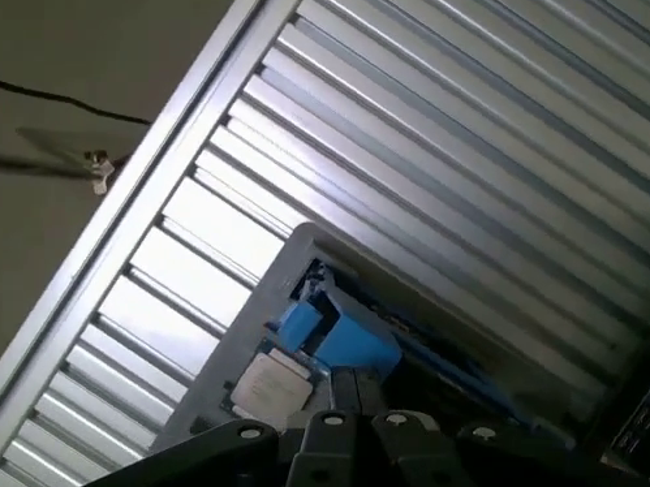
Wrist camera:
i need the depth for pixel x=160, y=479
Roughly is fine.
9 centimetres

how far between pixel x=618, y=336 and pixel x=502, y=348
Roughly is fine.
8 centimetres

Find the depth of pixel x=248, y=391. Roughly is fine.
32 centimetres

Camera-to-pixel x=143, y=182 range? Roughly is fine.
33 centimetres

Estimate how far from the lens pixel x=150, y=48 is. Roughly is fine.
107 centimetres

